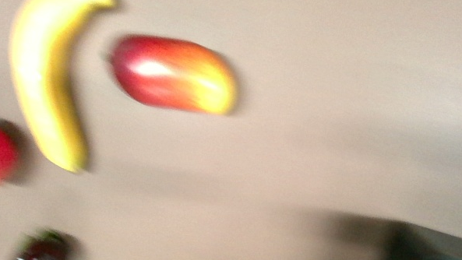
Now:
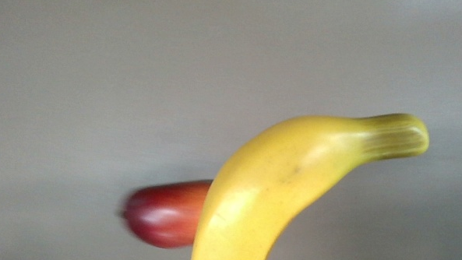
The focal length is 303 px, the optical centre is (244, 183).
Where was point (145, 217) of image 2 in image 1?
[133, 64]
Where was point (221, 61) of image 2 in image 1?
out of view
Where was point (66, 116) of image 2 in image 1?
out of view
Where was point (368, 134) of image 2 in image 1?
out of view
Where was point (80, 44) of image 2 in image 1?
out of view
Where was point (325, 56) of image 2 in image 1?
out of view
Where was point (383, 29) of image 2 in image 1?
out of view
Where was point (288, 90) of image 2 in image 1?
out of view
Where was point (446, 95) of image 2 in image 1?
out of view
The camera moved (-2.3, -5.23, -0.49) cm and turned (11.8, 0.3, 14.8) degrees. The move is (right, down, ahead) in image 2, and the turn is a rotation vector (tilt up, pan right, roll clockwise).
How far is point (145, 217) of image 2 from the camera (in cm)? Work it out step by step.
Same point in image 1: (133, 64)
Lens distortion: small
Corrected for the turn = (133, 64) rotated by (-11.8, -0.3, -14.8) degrees = (119, 161)
Parallax in y = 161 - 217 = -56 px
Pixels from centre = 161 - 183 = -22 px
Depth = (focal length * move down - pixels from centre * move ahead) / parallax = (303 * (-5.23) - (-22) * (-0.49)) / (-56) = (-1584.69 - 10.78) / (-56) = -1595.47 / (-56) = 28.5 cm
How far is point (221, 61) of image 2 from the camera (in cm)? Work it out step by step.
Same point in image 1: out of view, so can't triangulate
Depth by eye ~ 31.6 cm
